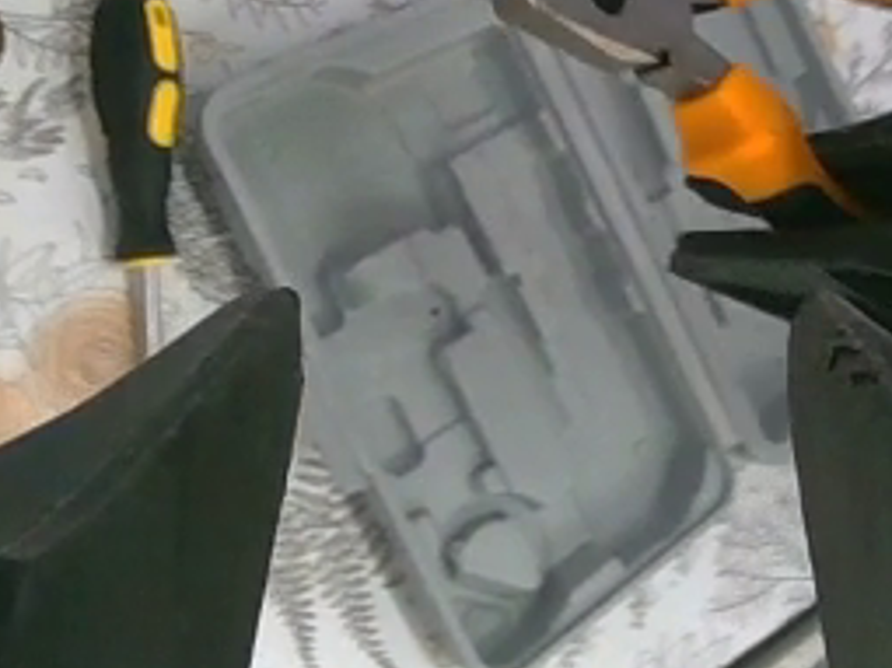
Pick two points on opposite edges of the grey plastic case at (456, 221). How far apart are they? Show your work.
Physical size: about 20.3 cm
Edges: (338, 36), (665, 549)
Apparent size = sqrt((665 - 338)^2 + (549 - 36)^2) = 608 px
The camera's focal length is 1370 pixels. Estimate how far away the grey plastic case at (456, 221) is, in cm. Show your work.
Distance = focal length * physical size / apparent size = 1370 * 20.3 / 608 = 45.7 cm
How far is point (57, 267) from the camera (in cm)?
38.8
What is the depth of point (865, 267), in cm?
27.2
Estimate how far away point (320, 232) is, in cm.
43.0
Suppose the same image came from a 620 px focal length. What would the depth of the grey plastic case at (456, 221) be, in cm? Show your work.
Distance = focal length * physical size / apparent size = 620 * 20.3 / 608 = 20.7 cm
